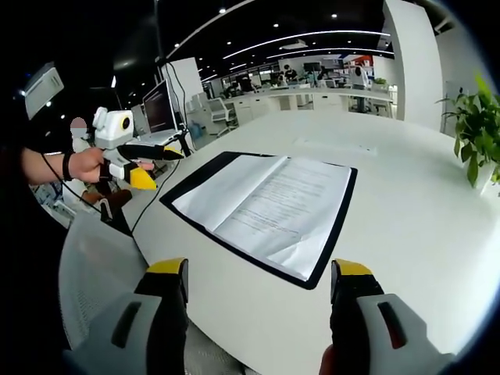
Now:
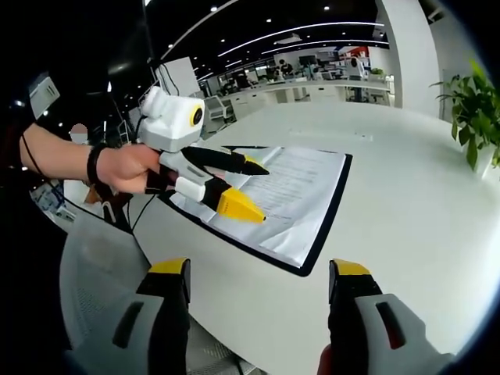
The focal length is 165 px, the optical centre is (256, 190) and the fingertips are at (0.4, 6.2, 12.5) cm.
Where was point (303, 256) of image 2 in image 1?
[310, 270]
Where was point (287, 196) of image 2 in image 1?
[294, 209]
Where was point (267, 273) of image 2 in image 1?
[273, 284]
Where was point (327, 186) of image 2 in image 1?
[334, 200]
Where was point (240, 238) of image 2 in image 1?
[247, 250]
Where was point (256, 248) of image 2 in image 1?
[263, 261]
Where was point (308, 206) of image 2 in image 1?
[315, 221]
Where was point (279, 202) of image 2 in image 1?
[286, 215]
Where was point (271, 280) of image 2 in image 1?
[276, 292]
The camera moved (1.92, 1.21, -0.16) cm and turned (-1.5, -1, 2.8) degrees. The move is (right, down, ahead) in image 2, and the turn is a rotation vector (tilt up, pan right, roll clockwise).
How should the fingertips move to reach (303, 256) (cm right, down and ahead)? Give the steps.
In image 1: (310, 270)
Lens distortion: too large to triangulate
Estimated depth ≈ 20.1 cm
Right of the camera ≈ 6.2 cm
Down from the camera ≈ 8.7 cm
Offset = (right, down, depth) - fingertips = (6.2, 8.7, 20.1) - (0.4, 6.2, 12.5) = (5.8, 2.5, 7.6) cm
If I closed now, would that point be between the fingertips? no
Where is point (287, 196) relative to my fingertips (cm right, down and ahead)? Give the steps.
In image 1: (294, 209)
Lens distortion: small
Corrected for the turn = (294, 209) rotated by (1.5, 1, -2.8) degrees = (298, 203)
Disparity in x = 298 - 287 = 11 px
Pixels from centre = 298 - 256 = 42 px
Depth = (focal length × move right - pixels from centre × move ahead) / disparity = (165 × 1.92 - 42 × (-0.16)) / 11 = (316.8 - (-6.72)) / 11 = 323.52 / 11 = 29.4 cm
Right of the camera ≈ 5.7 cm
Down from the camera ≈ 1.0 cm
Offset = (right, down, depth) - fingertips = (5.7, 1.0, 29.4) - (0.4, 6.2, 12.5) = (5.3, -5.2, 16.9) cm
If I closed now, would that point be between the fingertips? no
